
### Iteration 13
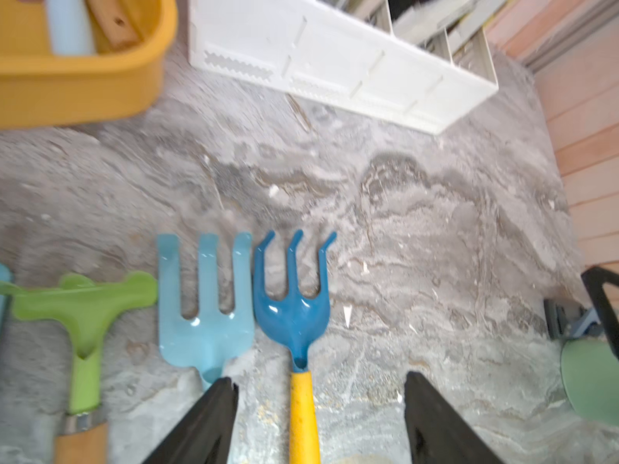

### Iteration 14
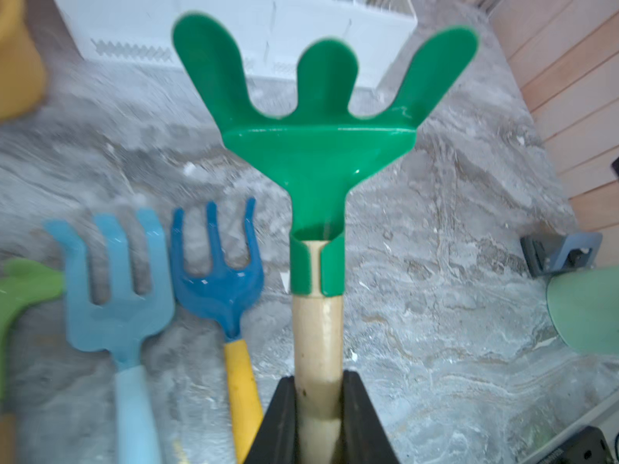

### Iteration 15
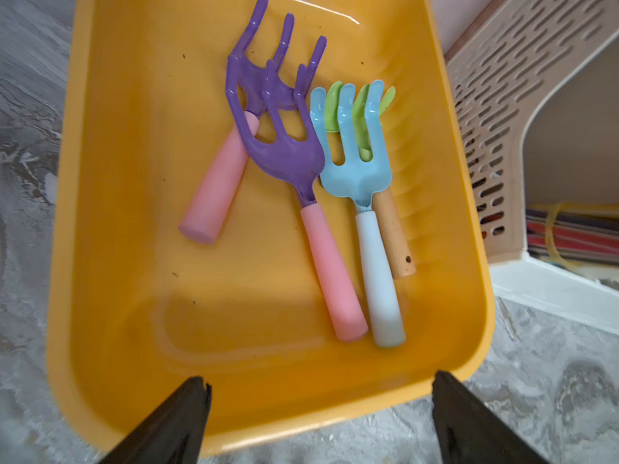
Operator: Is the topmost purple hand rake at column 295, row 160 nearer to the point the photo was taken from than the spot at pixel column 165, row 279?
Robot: No
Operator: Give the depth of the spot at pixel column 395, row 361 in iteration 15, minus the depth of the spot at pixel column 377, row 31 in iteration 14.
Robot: -96 mm
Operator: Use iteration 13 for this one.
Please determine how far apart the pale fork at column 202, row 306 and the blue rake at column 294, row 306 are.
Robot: Around 71 mm
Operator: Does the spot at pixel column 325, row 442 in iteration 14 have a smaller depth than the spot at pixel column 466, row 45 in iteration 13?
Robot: Yes
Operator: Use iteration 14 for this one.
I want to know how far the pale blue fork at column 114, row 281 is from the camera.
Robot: Around 198 mm
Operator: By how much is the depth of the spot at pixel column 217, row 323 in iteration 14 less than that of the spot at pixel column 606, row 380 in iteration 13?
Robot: 107 mm
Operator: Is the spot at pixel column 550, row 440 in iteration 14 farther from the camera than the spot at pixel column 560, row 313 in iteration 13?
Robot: No
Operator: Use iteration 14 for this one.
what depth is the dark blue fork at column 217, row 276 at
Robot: Around 221 mm
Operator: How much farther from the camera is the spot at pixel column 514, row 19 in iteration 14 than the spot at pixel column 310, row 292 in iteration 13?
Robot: 286 mm
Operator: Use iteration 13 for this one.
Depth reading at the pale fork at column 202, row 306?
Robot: Around 195 mm
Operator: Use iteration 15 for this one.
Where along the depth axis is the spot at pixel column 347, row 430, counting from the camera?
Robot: Around 196 mm
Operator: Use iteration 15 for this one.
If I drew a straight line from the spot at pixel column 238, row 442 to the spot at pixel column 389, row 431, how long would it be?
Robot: Around 148 mm
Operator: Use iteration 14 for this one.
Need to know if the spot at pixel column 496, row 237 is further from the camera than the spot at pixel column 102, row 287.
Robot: Yes
